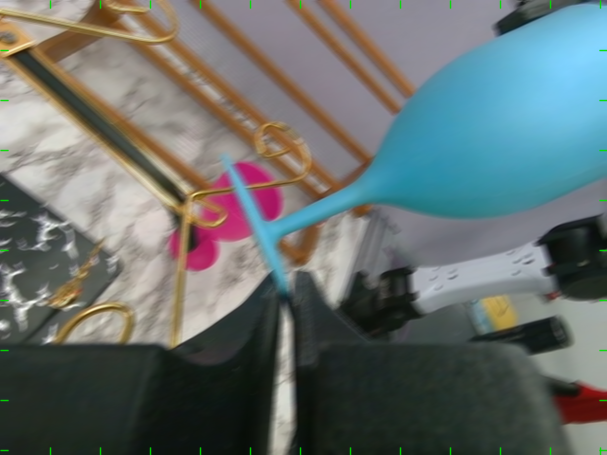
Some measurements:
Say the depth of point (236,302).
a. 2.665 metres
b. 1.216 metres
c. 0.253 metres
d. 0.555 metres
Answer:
d. 0.555 metres
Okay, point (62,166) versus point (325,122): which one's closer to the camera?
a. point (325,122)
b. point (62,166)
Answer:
b. point (62,166)
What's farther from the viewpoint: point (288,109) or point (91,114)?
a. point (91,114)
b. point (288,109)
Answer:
b. point (288,109)
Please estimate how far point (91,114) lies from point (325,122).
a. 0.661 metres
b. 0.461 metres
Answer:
b. 0.461 metres
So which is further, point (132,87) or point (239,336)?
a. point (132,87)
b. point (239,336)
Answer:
a. point (132,87)
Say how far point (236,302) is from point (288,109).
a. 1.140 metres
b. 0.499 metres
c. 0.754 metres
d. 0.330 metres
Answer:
d. 0.330 metres
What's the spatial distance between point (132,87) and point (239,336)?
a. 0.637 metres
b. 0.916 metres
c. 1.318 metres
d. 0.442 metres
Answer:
a. 0.637 metres
